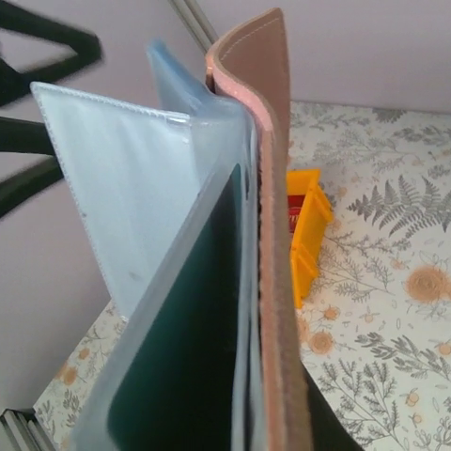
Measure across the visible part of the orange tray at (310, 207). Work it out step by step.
Physical size ≈ 14.7 cm
Edge pixels: (308, 169), (313, 279)
Size in pixels = √((313 − 308)² + (279 − 169)²) = 110 px
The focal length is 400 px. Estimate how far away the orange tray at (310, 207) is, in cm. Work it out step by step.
Distance = focal length × physical size ÷ size in pixels = 400 × 14.7 ÷ 110 = 53.5 cm
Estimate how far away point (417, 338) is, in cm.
44.0
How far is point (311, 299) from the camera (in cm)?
52.9
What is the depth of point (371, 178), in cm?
59.1
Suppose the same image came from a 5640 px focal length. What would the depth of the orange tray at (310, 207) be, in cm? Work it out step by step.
Distance = focal length × physical size ÷ size in pixels = 5640 × 14.7 ÷ 110 = 753.7 cm
